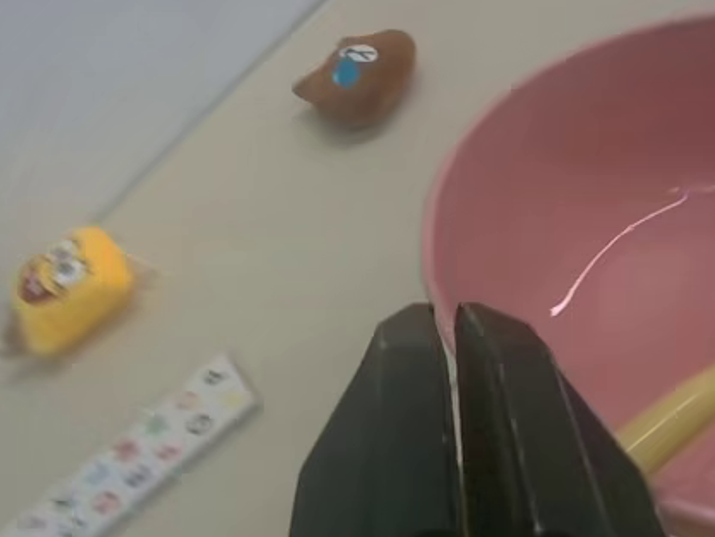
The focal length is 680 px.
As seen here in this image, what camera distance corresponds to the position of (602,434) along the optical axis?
66mm

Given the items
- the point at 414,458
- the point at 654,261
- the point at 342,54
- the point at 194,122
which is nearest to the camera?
the point at 414,458

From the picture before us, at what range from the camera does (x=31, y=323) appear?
1.657 ft

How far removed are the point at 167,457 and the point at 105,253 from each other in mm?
177

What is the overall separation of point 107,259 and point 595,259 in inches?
15.96

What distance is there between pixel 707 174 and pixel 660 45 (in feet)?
0.138

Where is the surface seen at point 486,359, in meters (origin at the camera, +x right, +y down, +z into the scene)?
(0.014, 0.010, 0.075)

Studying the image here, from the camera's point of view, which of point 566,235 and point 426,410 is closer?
point 426,410

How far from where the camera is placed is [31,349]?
0.518m

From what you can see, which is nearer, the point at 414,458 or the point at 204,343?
the point at 414,458

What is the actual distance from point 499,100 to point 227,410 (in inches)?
11.25

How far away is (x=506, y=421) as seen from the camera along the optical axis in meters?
0.066

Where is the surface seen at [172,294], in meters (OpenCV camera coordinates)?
(-0.138, 0.020, 0.516)

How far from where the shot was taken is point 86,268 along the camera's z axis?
1.647ft

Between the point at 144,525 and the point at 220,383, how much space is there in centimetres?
9.3

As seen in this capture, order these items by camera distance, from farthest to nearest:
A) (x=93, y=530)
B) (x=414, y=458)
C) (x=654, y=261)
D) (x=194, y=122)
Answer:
(x=194, y=122), (x=93, y=530), (x=654, y=261), (x=414, y=458)

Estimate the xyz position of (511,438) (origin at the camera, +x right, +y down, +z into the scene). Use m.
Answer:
(0.015, 0.016, 0.064)

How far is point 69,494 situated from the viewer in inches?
16.95

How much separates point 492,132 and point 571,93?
0.030 m

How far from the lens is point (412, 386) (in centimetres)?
7.0

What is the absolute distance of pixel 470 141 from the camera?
0.191 metres

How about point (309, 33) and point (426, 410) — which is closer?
point (426, 410)

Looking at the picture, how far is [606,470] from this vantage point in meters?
0.062
